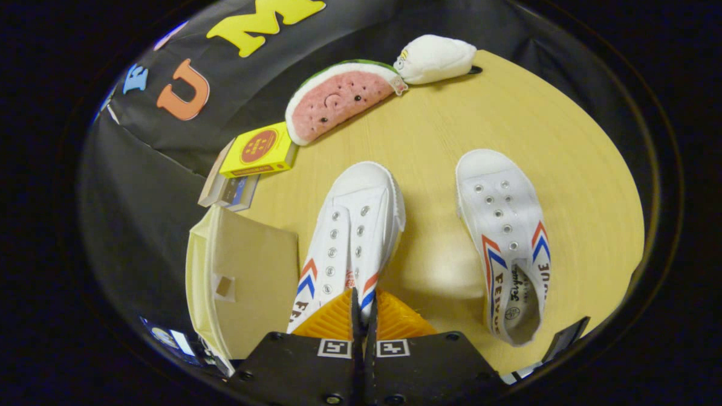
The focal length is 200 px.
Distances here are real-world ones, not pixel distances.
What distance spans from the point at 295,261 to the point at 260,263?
0.080 m

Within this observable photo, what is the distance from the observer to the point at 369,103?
37.0cm

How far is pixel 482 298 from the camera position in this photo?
0.147 meters

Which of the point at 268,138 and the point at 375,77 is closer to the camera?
the point at 375,77

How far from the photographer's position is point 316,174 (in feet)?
1.301

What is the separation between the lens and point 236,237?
226mm

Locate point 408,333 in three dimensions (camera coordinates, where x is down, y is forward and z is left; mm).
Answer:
(78, 77, -24)

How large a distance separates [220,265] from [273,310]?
0.109 meters

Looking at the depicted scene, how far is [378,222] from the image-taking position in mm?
143

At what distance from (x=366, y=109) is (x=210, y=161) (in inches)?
35.61

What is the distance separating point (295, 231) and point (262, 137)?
0.360 m

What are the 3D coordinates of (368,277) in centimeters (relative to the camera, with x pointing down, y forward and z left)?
(5.9, 12.5, -0.5)

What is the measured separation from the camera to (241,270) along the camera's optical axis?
212 millimetres

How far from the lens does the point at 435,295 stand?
0.585 feet

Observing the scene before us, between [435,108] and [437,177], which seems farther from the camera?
[435,108]

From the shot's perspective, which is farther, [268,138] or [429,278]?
[268,138]

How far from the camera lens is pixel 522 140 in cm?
19.4
